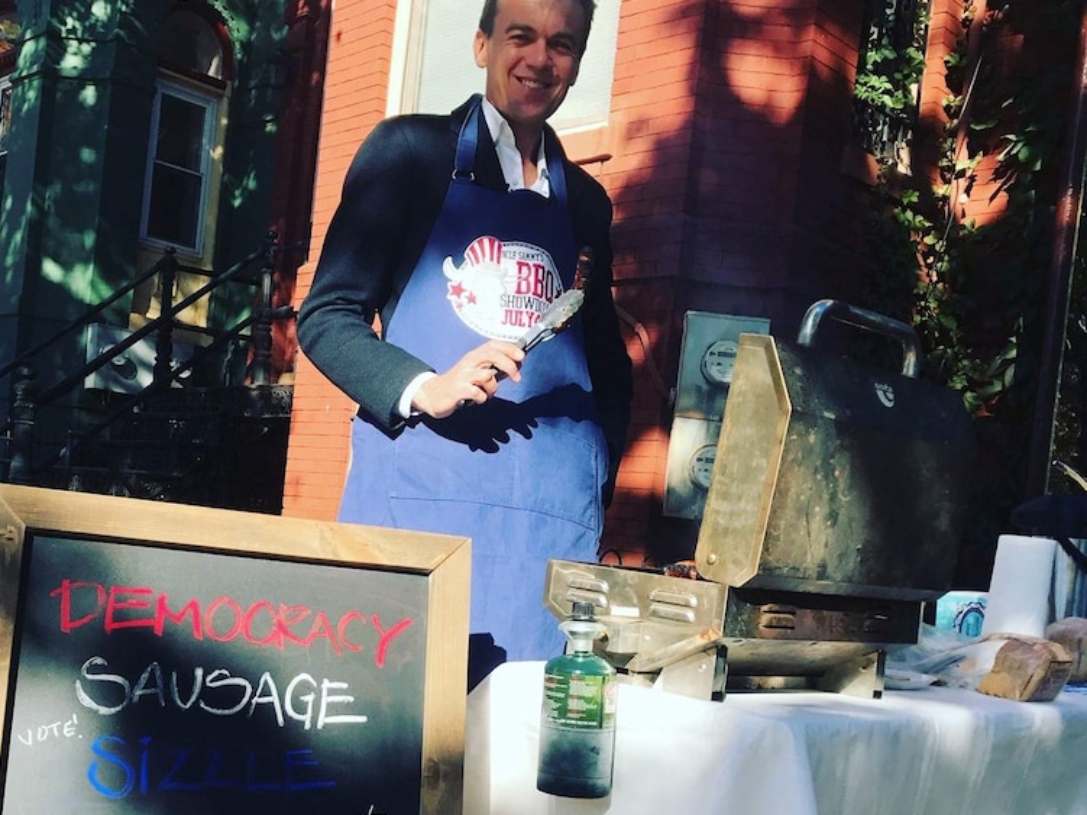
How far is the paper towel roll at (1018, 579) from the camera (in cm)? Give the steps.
Edges: (1025, 535), (1015, 634)
Real span ~ 23.9 cm
Apparent span = sqrt((1025 - 1015)**2 + (634 - 535)**2) = 100 px
Focal length ~ 1250 px
Depth = focal length * real span / apparent span = 1250 * 23.9 / 100 = 298.8 cm
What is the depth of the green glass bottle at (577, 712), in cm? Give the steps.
Edges: (585, 601), (573, 798)
Real span ~ 32.2 cm
Apparent span = sqrt((585 - 573)**2 + (798 - 601)**2) = 197 px
Depth = focal length * real span / apparent span = 1250 * 32.2 / 197 = 204.3 cm
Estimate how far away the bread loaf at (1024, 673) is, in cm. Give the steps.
Edges: (982, 678), (1069, 678)
Real span ~ 17.5 cm
Apparent span = 1069 - 982 = 87 px
Depth = focal length * real span / apparent span = 1250 * 17.5 / 87 = 251.4 cm
